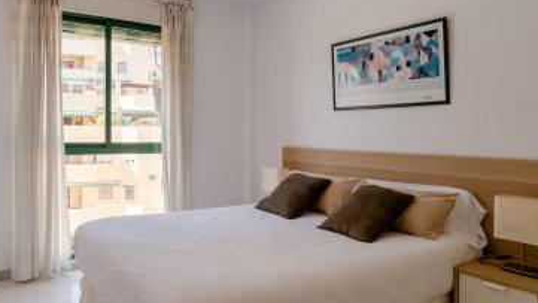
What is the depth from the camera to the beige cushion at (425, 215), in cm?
248.2
